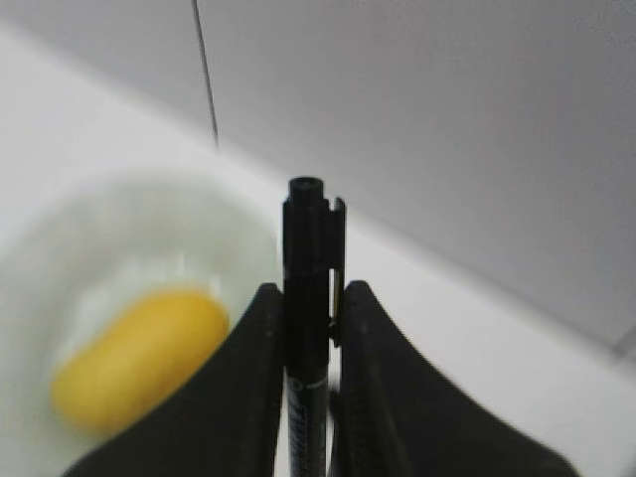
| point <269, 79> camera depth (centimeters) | 39.7 |
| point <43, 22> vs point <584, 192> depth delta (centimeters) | 22.7 |
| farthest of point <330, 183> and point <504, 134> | point <330, 183> |
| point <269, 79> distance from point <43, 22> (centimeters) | 31.3 |
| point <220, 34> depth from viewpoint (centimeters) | 39.1 |
